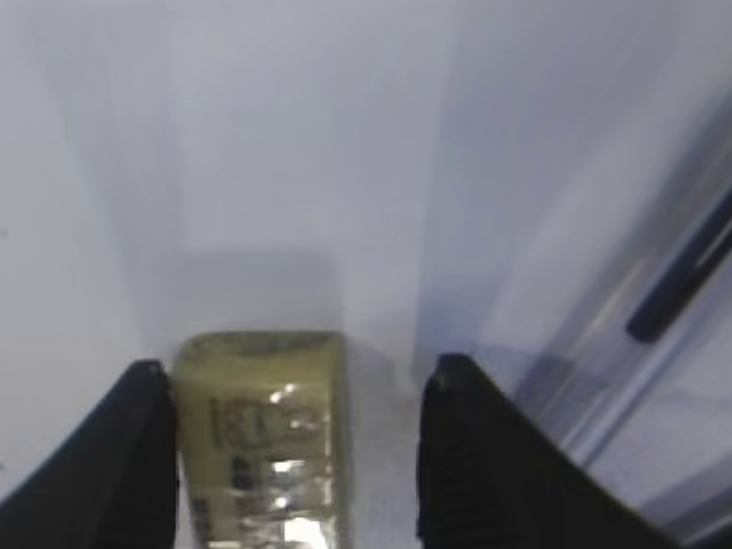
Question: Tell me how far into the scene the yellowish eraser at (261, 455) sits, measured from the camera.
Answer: ~12.2 centimeters

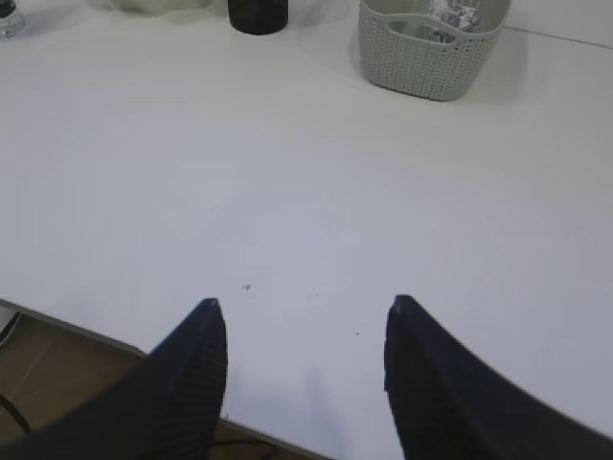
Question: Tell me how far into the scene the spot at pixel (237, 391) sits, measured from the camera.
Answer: ~32.8 centimeters

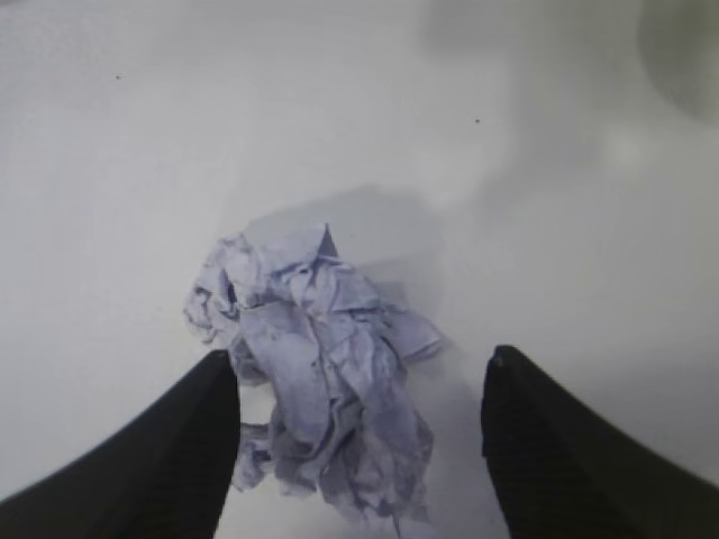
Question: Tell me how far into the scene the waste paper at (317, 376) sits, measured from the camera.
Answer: ~11.8 centimeters

